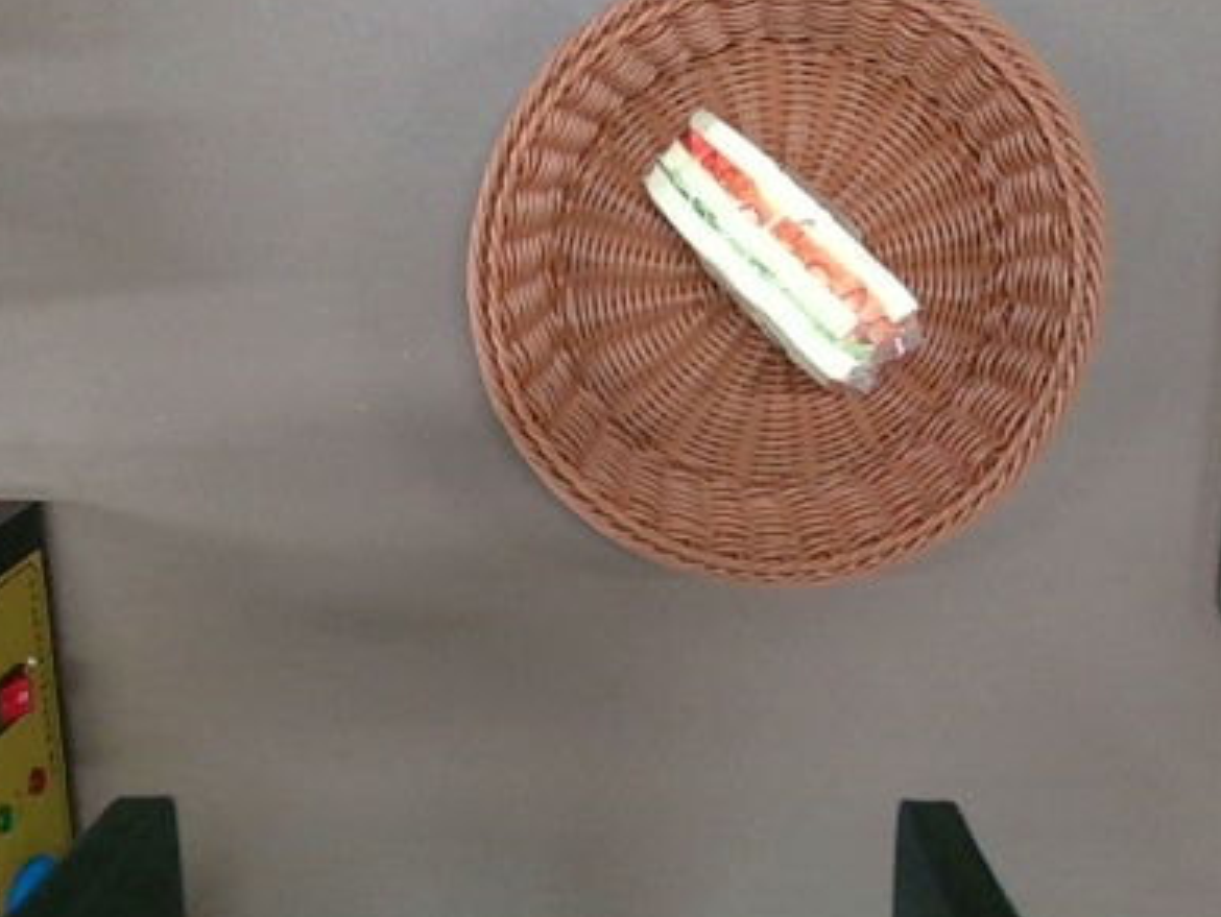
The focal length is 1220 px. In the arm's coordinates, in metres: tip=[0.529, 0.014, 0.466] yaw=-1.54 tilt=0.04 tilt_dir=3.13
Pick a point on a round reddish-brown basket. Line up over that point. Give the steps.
Round reddish-brown basket: at (571, 383)
Going straight down, the gripper lands at: (609, 347)
Gap right in the picture ≈ -0.020 m
Gap up in the picture ≈ -0.016 m
Picture right, in the arm's axes = (cos(yaw), sin(yaw)) = (cos(-1.54), sin(-1.54)) = (0.031, -1.000)
Picture up, in the arm's axes = (-sin(yaw), cos(yaw)) = (1.000, 0.031)
Move = gap right × picture right + gap up × picture up = -0.020 × (0.031, -1.000) + (-0.016) × (1.000, 0.031) = (-0.017, 0.020) m
Target = tip + move = (0.529, 0.014) + (-0.017, 0.020) = (0.512, 0.034) m
Distance to move = √((-0.017)² + 0.020²) = 0.026 m
Lined up to begin with (within 0.02 m)? 0.026 ≥ 0.02, so no
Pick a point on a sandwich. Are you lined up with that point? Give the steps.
Sandwich: at (784, 255)
Going straight down, the gripper lands at: (609, 347)
Gap right in the picture ≈ 0.076 m
Gap up in the picture ≈ 0.051 m
Picture right, in the arm's axes = (cos(yaw), sin(yaw)) = (cos(-1.54), sin(-1.54)) = (0.031, -1.000)
Picture up, in the arm's axes = (-sin(yaw), cos(yaw)) = (1.000, 0.031)
Move = gap right × picture right + gap up × picture up = 0.076 × (0.031, -1.000) + 0.051 × (1.000, 0.031) = (0.053, -0.074) m
Target = tip + move = (0.529, 0.014) + (0.053, -0.074) = (0.582, -0.060) m
Distance to move = √(0.053² + (-0.074)²) = 0.091 m
Lined up (within 0.02 m)? 0.091 ≥ 0.02, so no
